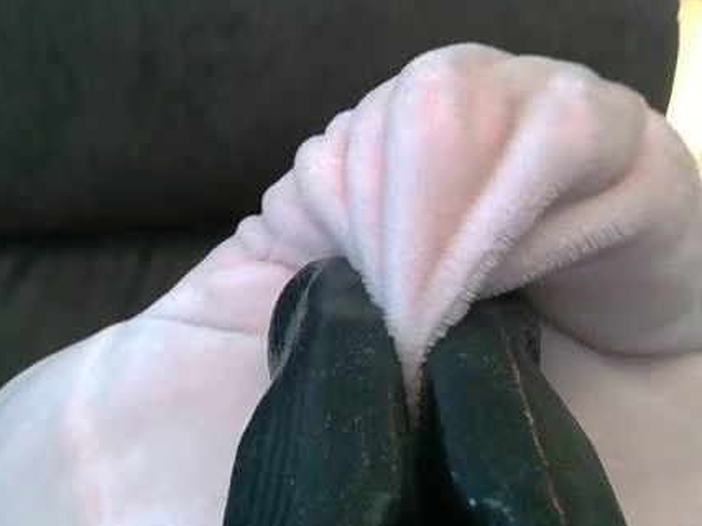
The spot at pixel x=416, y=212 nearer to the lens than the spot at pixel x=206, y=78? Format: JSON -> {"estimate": true}
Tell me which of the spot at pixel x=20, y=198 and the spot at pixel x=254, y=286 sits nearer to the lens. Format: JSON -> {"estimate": "spot at pixel x=254, y=286"}
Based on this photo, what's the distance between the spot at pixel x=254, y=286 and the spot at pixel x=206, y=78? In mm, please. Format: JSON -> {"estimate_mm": 315}
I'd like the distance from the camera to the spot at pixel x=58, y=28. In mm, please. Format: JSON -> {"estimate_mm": 377}
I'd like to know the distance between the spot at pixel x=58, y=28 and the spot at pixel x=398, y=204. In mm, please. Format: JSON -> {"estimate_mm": 370}
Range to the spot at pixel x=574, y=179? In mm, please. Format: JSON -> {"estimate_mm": 82}
